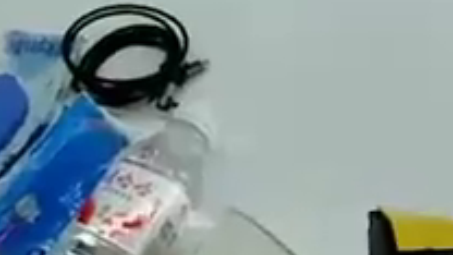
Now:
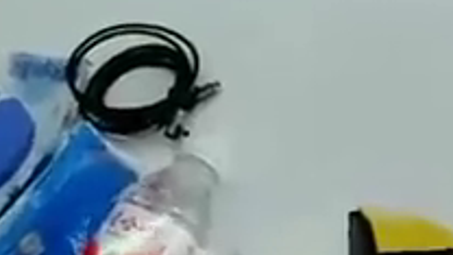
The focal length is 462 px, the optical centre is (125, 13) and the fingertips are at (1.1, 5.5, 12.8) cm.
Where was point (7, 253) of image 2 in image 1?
[4, 214]
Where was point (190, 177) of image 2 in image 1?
[181, 144]
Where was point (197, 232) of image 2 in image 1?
[190, 191]
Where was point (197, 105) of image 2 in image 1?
[187, 80]
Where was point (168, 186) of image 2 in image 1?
[162, 149]
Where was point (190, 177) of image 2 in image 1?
[182, 144]
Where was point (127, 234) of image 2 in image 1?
[123, 191]
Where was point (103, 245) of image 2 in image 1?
[99, 202]
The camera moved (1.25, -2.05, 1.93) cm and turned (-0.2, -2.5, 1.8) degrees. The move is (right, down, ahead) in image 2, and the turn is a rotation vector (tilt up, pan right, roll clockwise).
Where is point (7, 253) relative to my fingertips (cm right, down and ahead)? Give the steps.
In image 1: (4, 214)
Lens distortion: too large to triangulate
Depth by eye ≈ 26.0 cm
Right of the camera ≈ -7.6 cm
Down from the camera ≈ 15.5 cm
Offset = (right, down, depth) - fingertips = (-7.6, 15.5, 26.0) - (1.1, 5.5, 12.8) = (-8.7, 10.0, 13.2) cm
If I closed now, would that point be between the fingertips? no
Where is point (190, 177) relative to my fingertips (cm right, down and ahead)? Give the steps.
In image 1: (181, 144)
Lens distortion: too large to triangulate
Depth by eye ≈ 27.9 cm
Right of the camera ≈ 4.1 cm
Down from the camera ≈ 10.5 cm
Offset = (right, down, depth) - fingertips = (4.1, 10.5, 27.9) - (1.1, 5.5, 12.8) = (3.0, 5.0, 15.1) cm
If I closed now, would that point be between the fingertips? no
